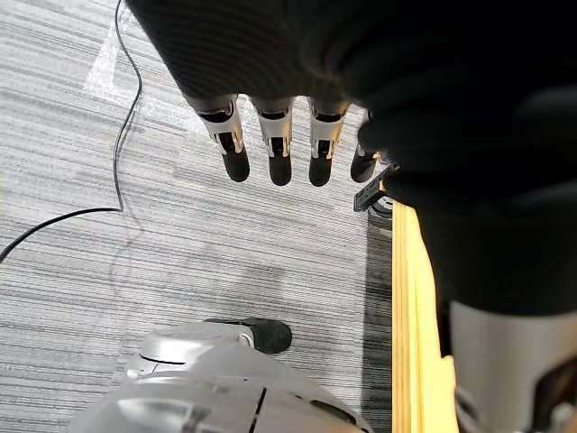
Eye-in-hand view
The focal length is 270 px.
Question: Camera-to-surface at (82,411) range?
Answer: 443 millimeters.

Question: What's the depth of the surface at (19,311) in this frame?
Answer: 454 millimeters.

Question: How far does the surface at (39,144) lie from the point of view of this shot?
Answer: 533 millimeters.

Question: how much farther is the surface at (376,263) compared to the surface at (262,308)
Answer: 117 millimeters.

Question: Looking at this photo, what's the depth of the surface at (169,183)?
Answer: 586 millimeters.

